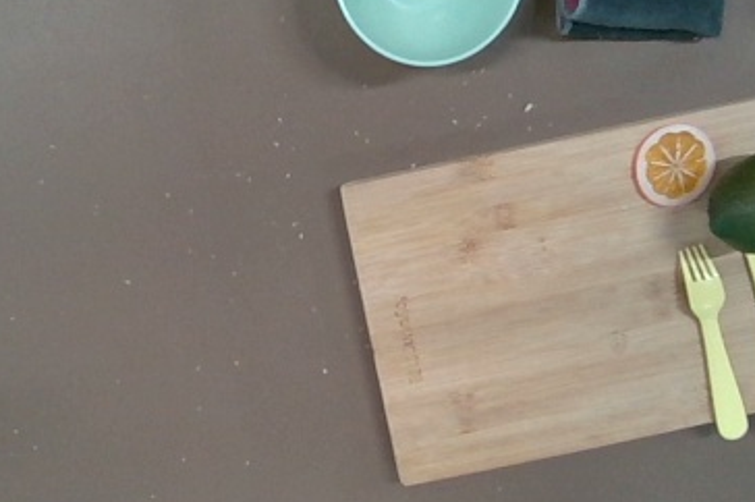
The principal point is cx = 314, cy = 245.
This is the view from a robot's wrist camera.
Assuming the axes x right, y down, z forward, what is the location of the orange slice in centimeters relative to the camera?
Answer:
(25.1, -6.1, 55.7)
